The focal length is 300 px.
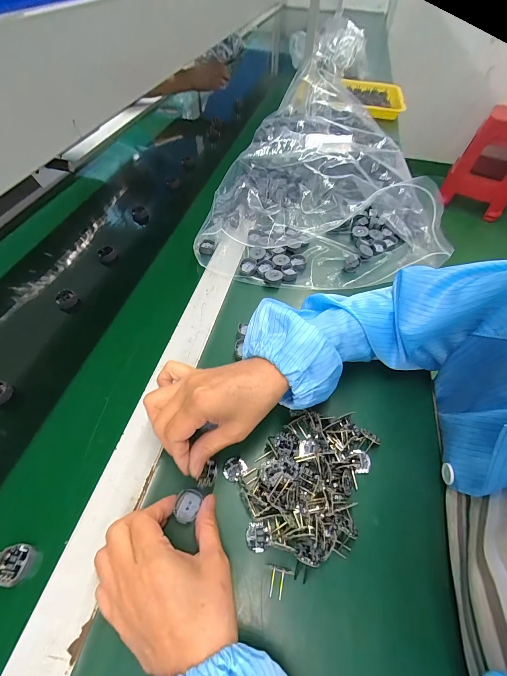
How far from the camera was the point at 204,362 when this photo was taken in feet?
1.634

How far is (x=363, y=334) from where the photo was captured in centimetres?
33.9

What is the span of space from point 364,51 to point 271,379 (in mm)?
1317

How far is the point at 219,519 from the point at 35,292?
641 mm

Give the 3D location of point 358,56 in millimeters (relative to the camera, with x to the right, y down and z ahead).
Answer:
(352, -938, 1013)

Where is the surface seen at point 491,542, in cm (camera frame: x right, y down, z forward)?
(19.1, 16.4, 24.3)

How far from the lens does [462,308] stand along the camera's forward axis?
29.6 cm

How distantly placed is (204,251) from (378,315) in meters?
0.316

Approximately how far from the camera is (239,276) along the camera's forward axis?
48.1cm

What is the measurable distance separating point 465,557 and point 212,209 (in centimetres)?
55.8

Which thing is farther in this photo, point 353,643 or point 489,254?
point 489,254

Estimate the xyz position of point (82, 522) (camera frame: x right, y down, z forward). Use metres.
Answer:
(-0.157, 0.169, 0.278)

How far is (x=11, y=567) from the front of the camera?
26.1 centimetres

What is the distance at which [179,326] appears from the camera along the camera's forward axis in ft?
1.380

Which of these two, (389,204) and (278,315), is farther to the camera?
(389,204)

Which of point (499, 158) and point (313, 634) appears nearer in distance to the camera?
point (313, 634)

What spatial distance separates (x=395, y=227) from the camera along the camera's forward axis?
558mm

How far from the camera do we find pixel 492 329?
0.873 ft

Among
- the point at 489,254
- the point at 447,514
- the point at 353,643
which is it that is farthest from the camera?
the point at 489,254

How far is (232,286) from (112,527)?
0.341 m

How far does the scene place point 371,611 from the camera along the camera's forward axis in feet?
0.851

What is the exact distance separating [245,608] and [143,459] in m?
0.159

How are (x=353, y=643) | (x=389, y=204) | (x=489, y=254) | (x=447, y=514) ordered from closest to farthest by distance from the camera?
(x=353, y=643)
(x=447, y=514)
(x=389, y=204)
(x=489, y=254)
